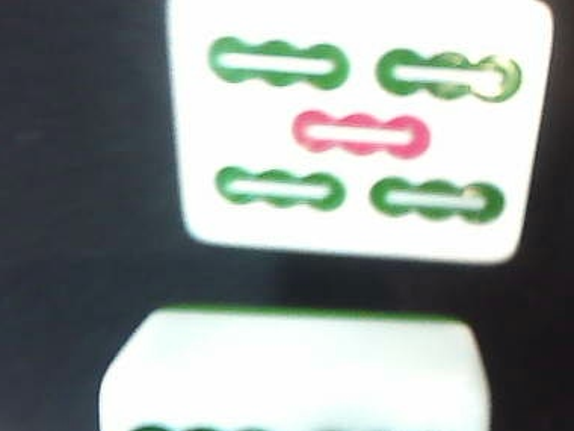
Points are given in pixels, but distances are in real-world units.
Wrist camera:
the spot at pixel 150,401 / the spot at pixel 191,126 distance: 33mm
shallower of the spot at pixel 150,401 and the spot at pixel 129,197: the spot at pixel 150,401
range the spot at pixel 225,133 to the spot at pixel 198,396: 32mm
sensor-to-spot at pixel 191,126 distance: 88mm
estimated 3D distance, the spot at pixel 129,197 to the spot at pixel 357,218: 45mm
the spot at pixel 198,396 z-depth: 78mm
